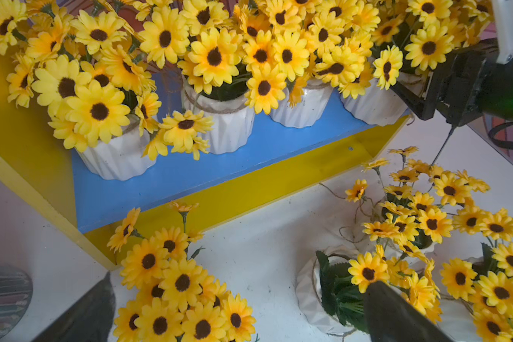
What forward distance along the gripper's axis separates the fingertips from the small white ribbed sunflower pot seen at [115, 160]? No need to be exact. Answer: 0.16 m
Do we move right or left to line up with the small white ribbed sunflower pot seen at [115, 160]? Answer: left
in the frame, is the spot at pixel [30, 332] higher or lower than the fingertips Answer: lower
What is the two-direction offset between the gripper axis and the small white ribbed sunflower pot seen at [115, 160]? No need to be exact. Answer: left: 0.12 m, down: 0.04 m
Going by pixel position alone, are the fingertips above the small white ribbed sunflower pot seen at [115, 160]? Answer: no
